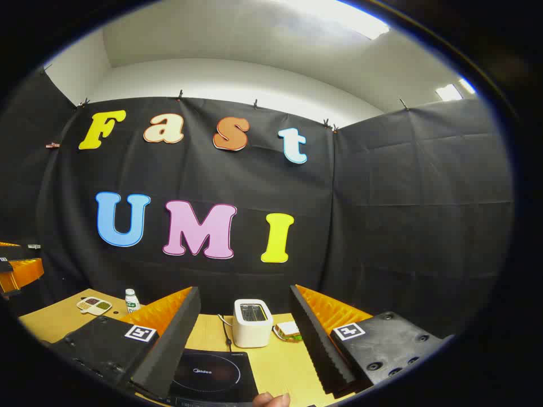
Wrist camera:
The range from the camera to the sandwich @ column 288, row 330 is 21 in.
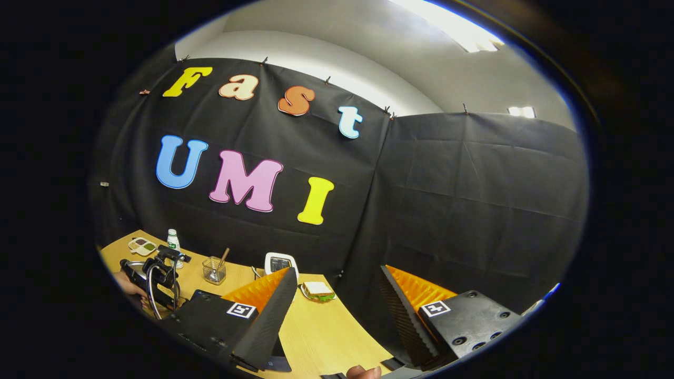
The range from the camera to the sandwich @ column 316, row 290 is 23 in.
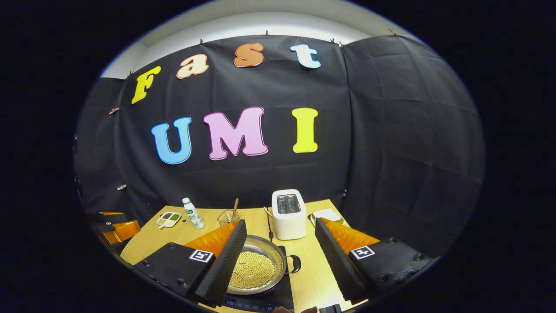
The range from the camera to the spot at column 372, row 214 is 31 in.
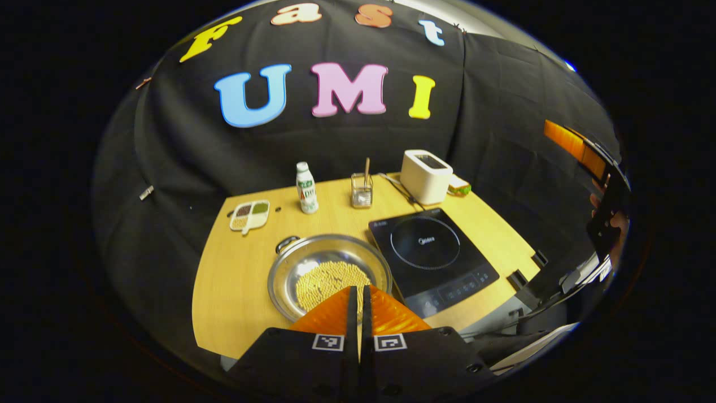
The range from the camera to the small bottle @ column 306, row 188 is 23 in.
